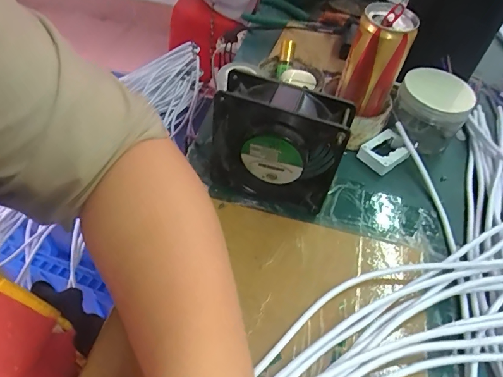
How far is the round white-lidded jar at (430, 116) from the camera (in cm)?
50.5
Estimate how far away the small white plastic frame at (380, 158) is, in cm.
48.8
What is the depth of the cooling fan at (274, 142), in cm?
38.9
